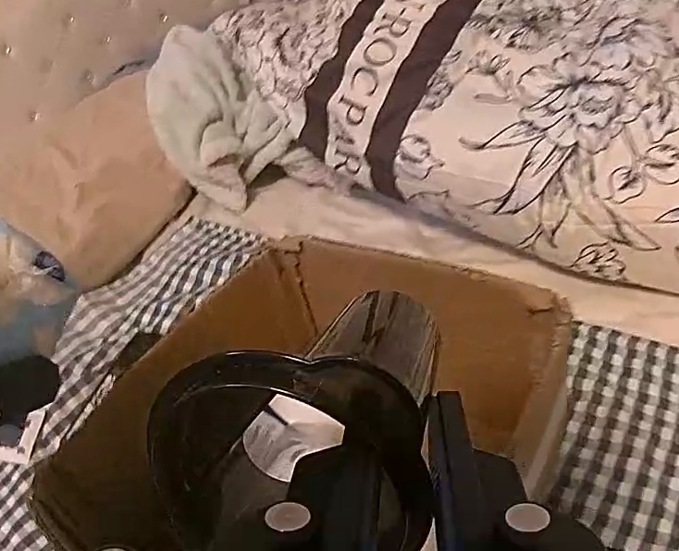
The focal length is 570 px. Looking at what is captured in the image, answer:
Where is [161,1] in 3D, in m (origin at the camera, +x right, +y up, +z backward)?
(-0.513, 0.750, -1.405)

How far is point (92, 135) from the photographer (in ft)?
2.522

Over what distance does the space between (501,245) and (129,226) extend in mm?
463

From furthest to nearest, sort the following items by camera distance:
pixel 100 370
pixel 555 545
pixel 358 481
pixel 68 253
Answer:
pixel 68 253 → pixel 100 370 → pixel 358 481 → pixel 555 545

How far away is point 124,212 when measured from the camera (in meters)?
0.709

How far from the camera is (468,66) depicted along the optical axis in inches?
20.71

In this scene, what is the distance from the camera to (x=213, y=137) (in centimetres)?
74.5

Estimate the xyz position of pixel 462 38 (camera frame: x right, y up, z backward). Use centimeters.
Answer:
(12.1, 24.1, -53.5)

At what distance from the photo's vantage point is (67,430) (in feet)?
1.665

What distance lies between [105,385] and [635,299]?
1.745 ft

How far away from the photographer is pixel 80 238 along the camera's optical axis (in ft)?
2.127

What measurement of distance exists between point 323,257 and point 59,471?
232mm

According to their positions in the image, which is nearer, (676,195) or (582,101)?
(676,195)

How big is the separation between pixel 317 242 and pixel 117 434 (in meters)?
0.191

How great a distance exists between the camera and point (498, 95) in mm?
509

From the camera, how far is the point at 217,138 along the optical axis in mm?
746

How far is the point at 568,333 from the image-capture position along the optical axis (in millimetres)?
300

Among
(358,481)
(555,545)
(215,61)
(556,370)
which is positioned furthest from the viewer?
(215,61)

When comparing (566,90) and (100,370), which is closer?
(566,90)

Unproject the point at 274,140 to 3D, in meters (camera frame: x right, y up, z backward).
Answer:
(-0.088, 0.177, -0.742)

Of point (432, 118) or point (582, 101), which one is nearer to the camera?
point (582, 101)

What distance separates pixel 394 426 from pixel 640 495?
34.1 cm

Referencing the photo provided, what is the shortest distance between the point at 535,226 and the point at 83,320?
19.65 inches
